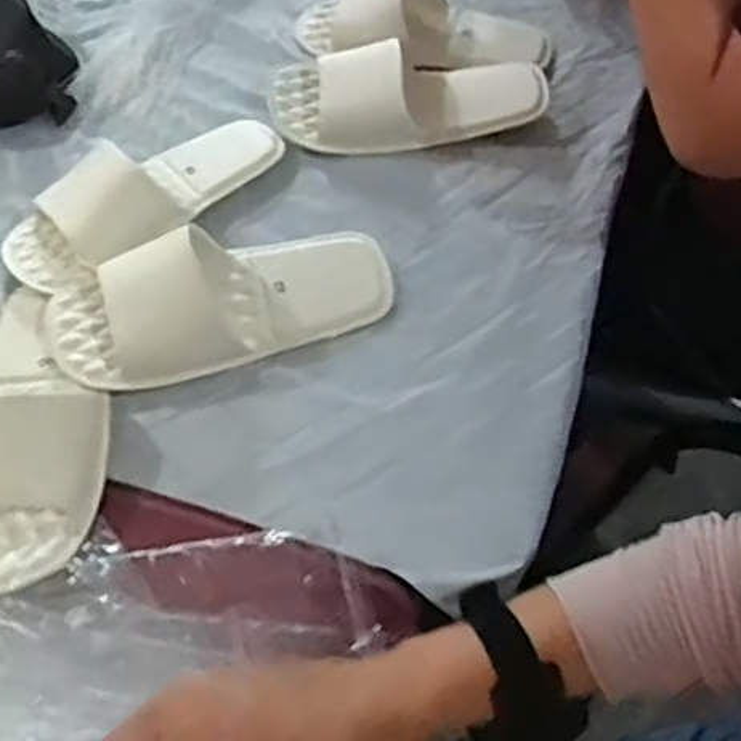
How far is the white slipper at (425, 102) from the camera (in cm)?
77.2
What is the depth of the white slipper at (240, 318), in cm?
64.1
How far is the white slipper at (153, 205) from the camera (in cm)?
69.9
